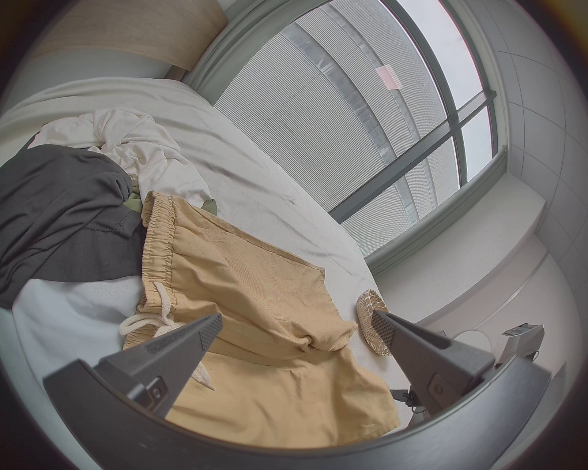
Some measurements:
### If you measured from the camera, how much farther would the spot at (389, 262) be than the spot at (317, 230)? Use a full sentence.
The extra depth of the spot at (389, 262) over the spot at (317, 230) is 38.1 inches.

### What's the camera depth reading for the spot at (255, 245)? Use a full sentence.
The spot at (255, 245) appears at a camera distance of 13.3 inches.

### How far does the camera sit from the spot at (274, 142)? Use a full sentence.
From where the picture was taken, the spot at (274, 142) is about 41.1 inches away.

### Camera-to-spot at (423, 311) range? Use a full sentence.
The depth of the spot at (423, 311) is 52.1 inches.

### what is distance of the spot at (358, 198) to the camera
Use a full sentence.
The z-distance from the camera to the spot at (358, 198) is 53.6 inches.

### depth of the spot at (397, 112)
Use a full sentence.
From where the picture was taken, the spot at (397, 112) is about 37.1 inches away.

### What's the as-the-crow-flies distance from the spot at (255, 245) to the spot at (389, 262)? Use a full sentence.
Going straight from the spot at (255, 245) to the spot at (389, 262) covers 74.1 inches.

